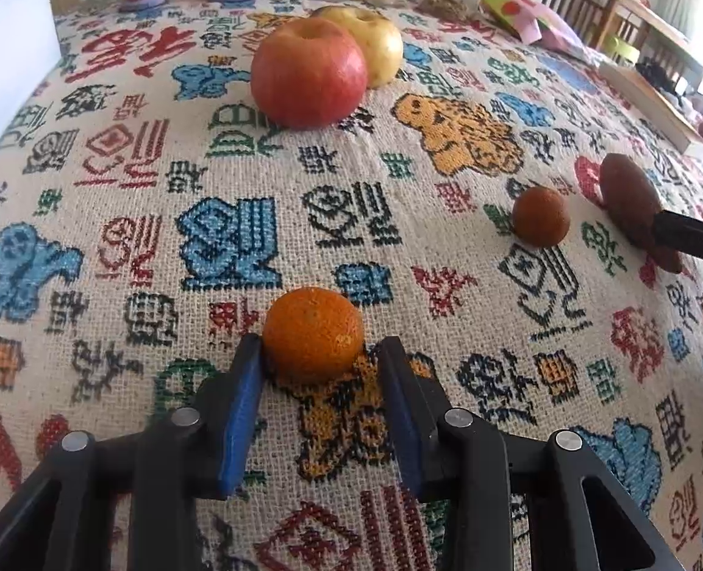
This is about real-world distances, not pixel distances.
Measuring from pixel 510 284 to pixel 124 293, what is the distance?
166 mm

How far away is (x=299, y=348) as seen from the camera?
4.34 inches

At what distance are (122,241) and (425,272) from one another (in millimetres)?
133

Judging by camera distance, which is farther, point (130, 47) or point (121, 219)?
point (130, 47)

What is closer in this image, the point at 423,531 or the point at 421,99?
the point at 423,531

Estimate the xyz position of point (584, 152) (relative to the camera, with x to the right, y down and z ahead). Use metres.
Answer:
(0.193, -0.102, 0.250)

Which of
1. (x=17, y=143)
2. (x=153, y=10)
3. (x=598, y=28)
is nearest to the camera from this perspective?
(x=17, y=143)

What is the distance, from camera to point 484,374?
0.454ft

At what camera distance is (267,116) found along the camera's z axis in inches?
8.03

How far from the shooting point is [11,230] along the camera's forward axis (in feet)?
0.426

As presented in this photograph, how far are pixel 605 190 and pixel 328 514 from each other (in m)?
0.247

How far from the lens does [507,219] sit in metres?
0.190

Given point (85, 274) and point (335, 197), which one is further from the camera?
point (335, 197)

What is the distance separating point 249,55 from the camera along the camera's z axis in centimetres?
24.9

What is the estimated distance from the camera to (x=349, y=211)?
171 millimetres

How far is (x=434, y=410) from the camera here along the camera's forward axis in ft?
0.284

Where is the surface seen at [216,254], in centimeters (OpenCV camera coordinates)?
(-5.5, -1.2, 14.7)

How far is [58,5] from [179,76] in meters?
2.610

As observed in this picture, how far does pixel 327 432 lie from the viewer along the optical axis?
118 mm

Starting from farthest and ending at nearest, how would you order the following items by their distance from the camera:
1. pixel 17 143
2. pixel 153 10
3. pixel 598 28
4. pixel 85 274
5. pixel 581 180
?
pixel 598 28 → pixel 153 10 → pixel 581 180 → pixel 17 143 → pixel 85 274

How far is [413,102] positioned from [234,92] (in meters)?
0.123

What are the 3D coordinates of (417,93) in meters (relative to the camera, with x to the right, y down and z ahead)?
(0.052, -0.140, 0.249)

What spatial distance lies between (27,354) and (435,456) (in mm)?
146
